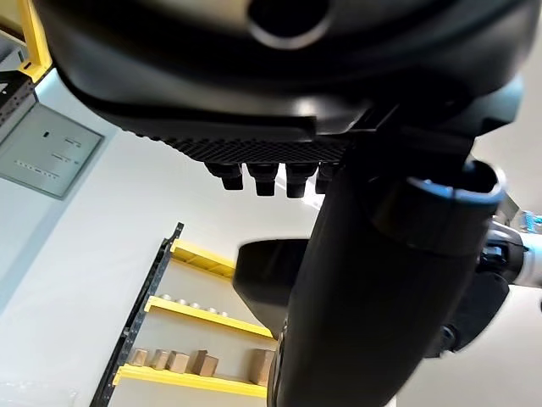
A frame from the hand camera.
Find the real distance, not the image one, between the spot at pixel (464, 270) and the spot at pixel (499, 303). About 20.3 centimeters.
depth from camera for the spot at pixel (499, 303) About 20.3 centimeters.
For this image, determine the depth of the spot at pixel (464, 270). About 5.7 centimeters.
